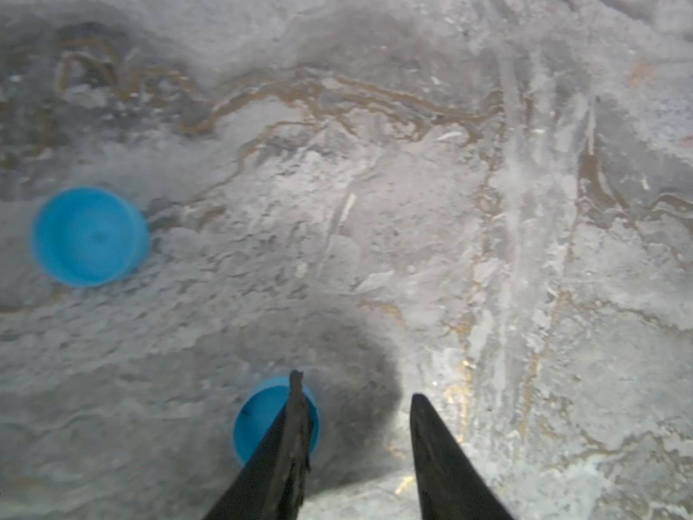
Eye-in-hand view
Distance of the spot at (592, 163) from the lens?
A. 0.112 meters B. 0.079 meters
A

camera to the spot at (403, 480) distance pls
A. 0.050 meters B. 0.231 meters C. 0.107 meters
C

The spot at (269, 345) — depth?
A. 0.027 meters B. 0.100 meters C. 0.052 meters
B

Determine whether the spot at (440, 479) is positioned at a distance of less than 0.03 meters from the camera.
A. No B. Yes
A

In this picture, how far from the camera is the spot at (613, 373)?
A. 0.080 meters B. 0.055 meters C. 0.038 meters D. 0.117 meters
D

